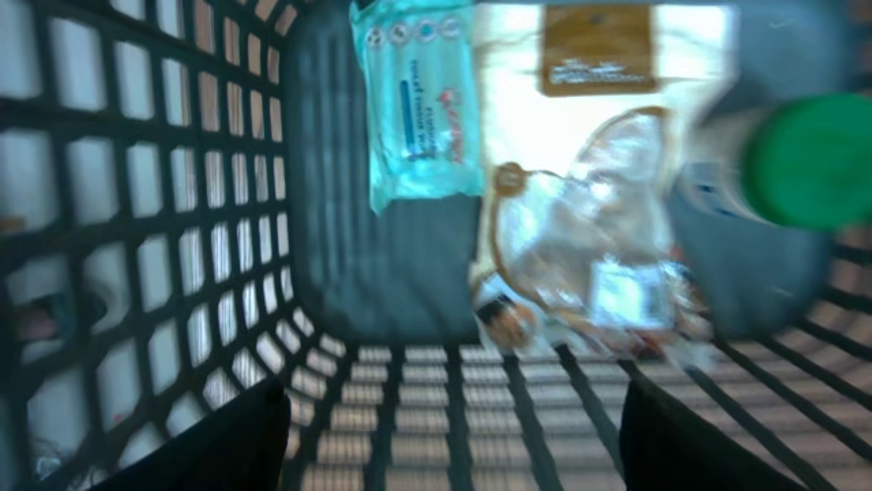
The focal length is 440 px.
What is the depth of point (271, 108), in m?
0.263
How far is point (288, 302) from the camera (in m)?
0.282
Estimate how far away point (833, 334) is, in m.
0.275
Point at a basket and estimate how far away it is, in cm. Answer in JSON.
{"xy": [205, 257], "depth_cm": 20.1}
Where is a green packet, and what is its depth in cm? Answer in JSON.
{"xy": [413, 36], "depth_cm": 26.2}
